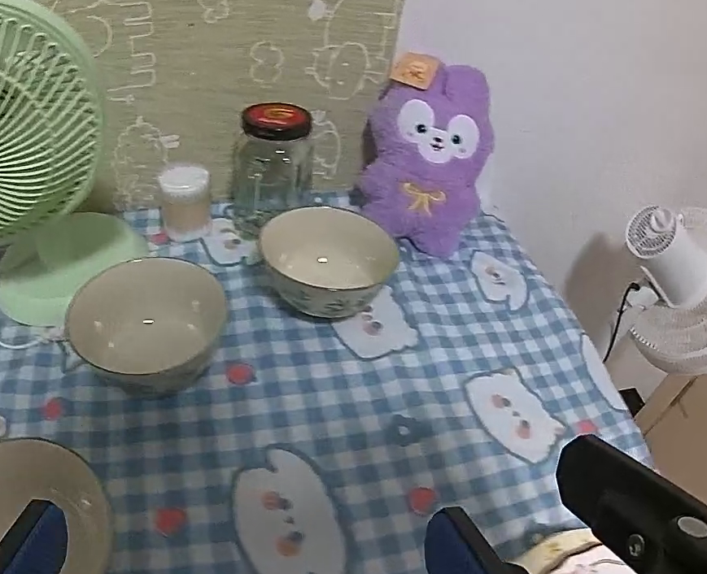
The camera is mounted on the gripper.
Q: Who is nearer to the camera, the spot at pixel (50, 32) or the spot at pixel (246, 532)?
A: the spot at pixel (50, 32)
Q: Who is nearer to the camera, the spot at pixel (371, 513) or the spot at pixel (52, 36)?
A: the spot at pixel (52, 36)
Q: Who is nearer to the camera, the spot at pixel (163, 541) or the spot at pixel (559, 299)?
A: the spot at pixel (163, 541)
